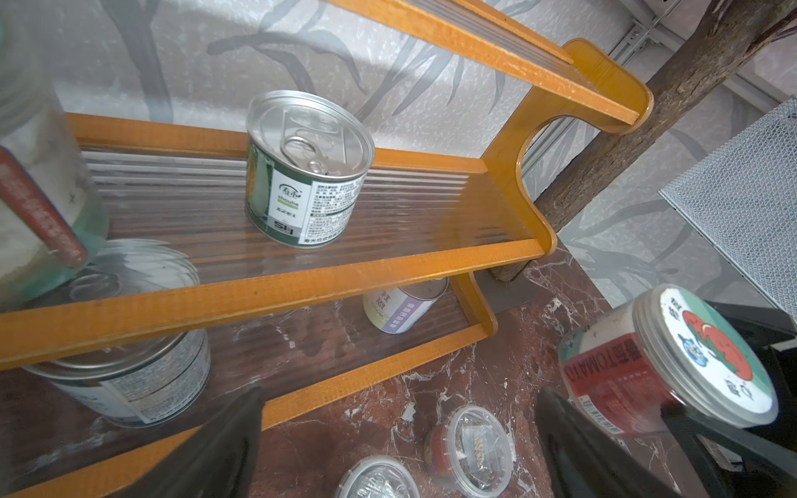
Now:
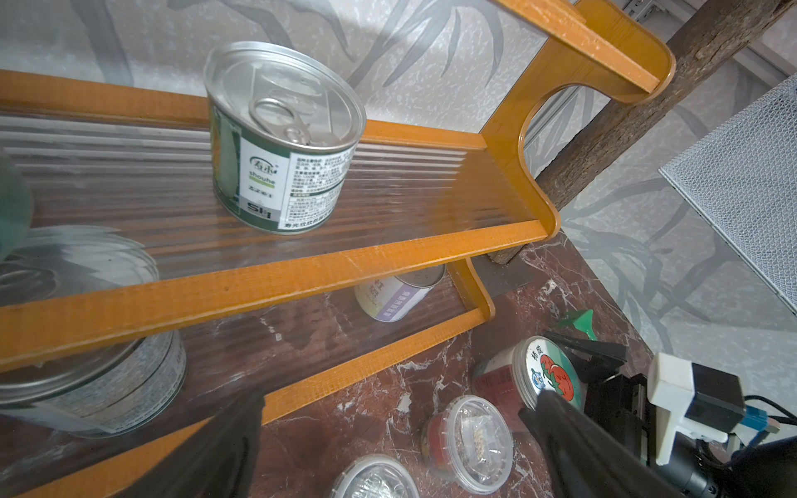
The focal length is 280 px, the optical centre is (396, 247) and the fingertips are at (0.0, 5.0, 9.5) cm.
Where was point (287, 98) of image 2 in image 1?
[310, 135]
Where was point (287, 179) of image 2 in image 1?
[309, 202]
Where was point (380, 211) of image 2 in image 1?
[388, 229]
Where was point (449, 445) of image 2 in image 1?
[450, 451]
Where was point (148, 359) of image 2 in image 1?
[186, 353]
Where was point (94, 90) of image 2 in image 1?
[153, 129]
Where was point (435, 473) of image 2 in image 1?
[437, 482]
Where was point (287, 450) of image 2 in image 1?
[297, 451]
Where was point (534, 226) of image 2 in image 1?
[532, 244]
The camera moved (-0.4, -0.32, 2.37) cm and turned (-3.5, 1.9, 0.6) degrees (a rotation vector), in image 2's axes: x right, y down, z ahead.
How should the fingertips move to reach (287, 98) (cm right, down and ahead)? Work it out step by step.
Same point in image 1: (310, 135)
Lens distortion: small
Corrected for the turn = (310, 135) rotated by (3.5, -1.9, -0.6) degrees = (296, 114)
Disparity in y = 114 - 98 = 16 px
Pixels from centre = 114 - 247 = -133 px
Depth = (focal length * move down - pixels from centre * move ahead) / disparity = (280 * (-0.32) - (-133) * 2.37) / 16 = (-89.6 - (-315.21)) / 16 = 225.61 / 16 = 14.1 cm
Right of the camera ~ -5.5 cm
Down from the camera ~ -7.1 cm
Offset = (right, down, depth) - fingertips = (-5.5, -7.1, 14.1) - (0.0, 5.0, 9.5) = (-5.5, -12.1, 4.6) cm
Between the fingers? no
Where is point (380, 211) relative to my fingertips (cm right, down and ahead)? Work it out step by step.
Same point in image 1: (388, 229)
Lens distortion: small
Corrected for the turn = (388, 229) rotated by (3.5, -1.9, -0.6) degrees = (378, 212)
Disparity in x = 378 - 380 = -2 px, too small to triangulate
Estimated depth ~ 21.5 cm
Right of the camera ~ -1.2 cm
Down from the camera ~ -2.6 cm
Offset = (right, down, depth) - fingertips = (-1.2, -2.6, 21.5) - (0.0, 5.0, 9.5) = (-1.2, -7.6, 12.0) cm
Between the fingers? no
